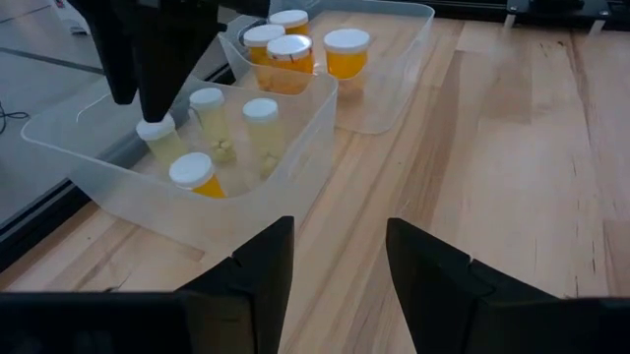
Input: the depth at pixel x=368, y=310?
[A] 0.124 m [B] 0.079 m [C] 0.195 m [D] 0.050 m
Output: [C]
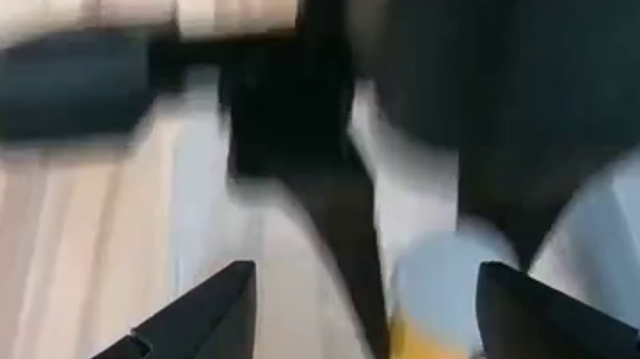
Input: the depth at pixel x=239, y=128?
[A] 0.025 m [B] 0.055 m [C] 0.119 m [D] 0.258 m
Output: [C]
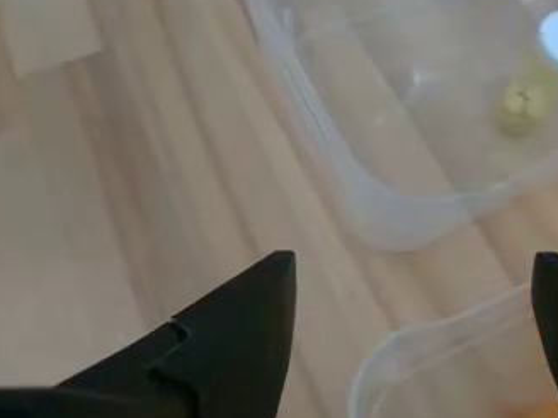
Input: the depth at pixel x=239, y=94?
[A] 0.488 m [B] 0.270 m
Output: [B]
